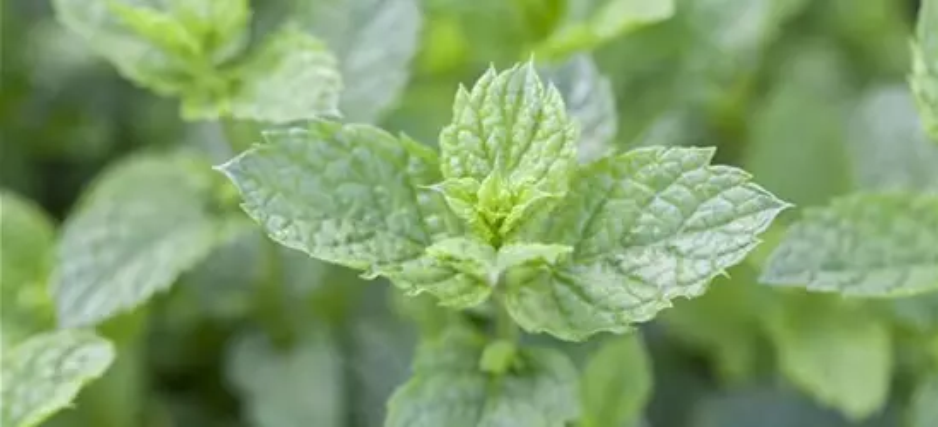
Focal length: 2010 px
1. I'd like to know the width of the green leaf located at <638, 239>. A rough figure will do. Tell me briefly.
About 23 mm across.
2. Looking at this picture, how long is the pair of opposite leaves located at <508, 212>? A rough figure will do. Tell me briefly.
Maybe 78 mm.
